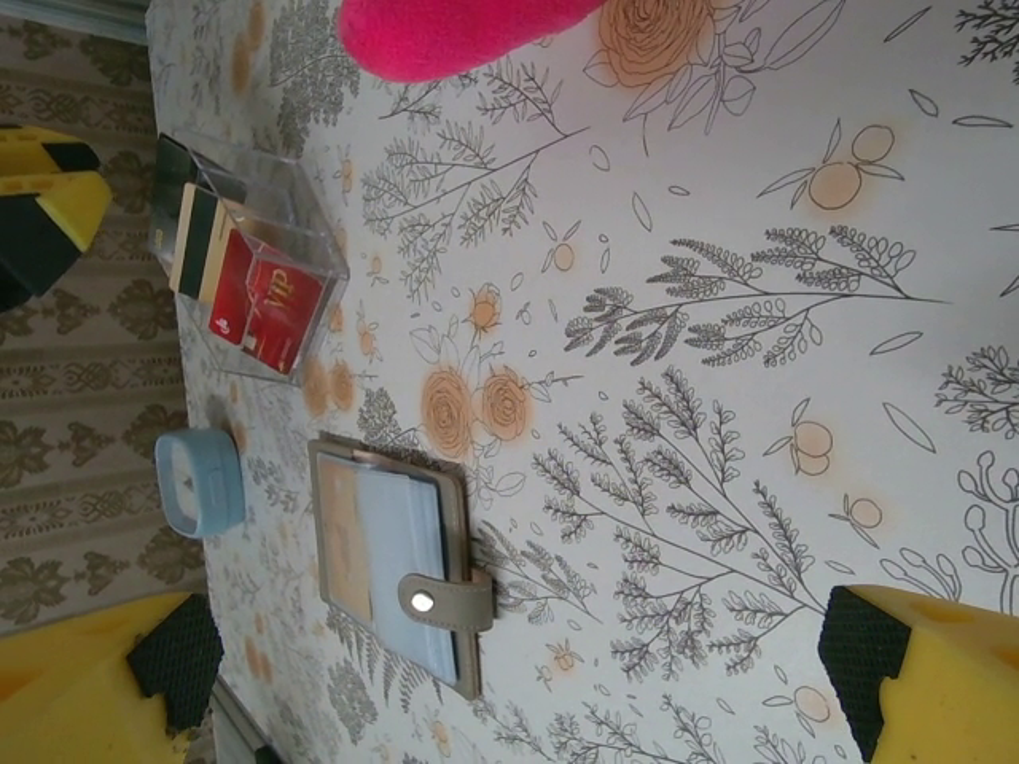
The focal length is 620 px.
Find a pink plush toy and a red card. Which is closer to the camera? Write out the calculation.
Pink plush toy: pixel (454, 32), depth ≈ 16.3 cm
Red card: pixel (274, 304), depth ≈ 35.2 cm
Depths: 16.3 < 35.2
Closer: pink plush toy
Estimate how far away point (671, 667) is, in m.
0.193
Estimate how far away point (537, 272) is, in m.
0.222
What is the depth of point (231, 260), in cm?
34.2
